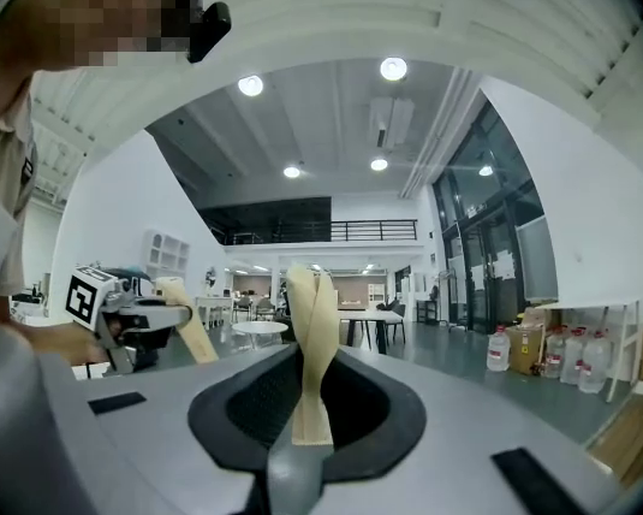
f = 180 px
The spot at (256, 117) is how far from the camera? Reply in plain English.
Seen from the camera, the spot at (256, 117) lies at a depth of 482.5 centimeters.
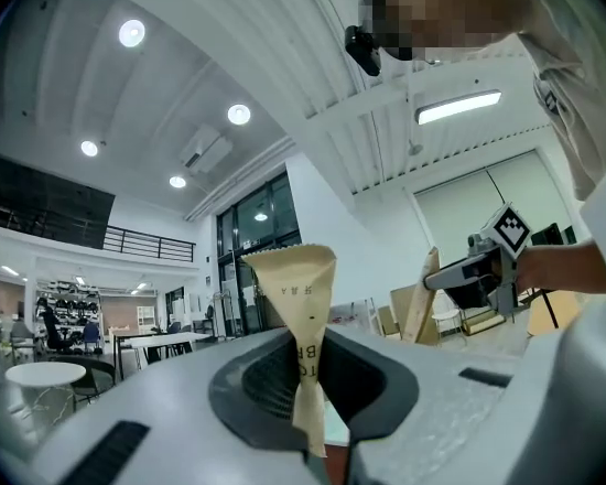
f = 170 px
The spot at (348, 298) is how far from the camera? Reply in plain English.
Seen from the camera, the spot at (348, 298) lies at a depth of 304.0 centimeters.
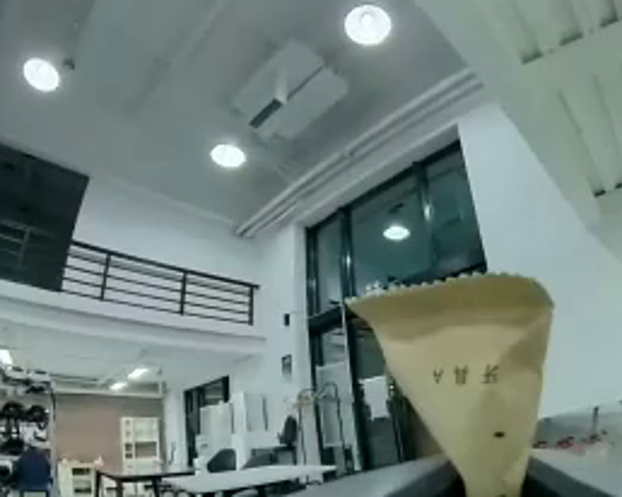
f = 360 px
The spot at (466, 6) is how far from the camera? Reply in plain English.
Seen from the camera, the spot at (466, 6) lies at a depth of 125.3 centimeters.
